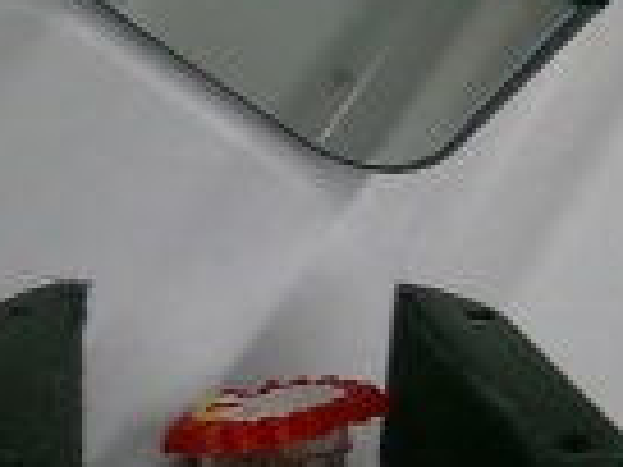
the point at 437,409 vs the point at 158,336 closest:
the point at 437,409
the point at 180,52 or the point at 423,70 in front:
the point at 423,70
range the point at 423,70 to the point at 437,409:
4.0 centimetres
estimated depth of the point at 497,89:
10.8 centimetres
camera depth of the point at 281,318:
12.7 centimetres
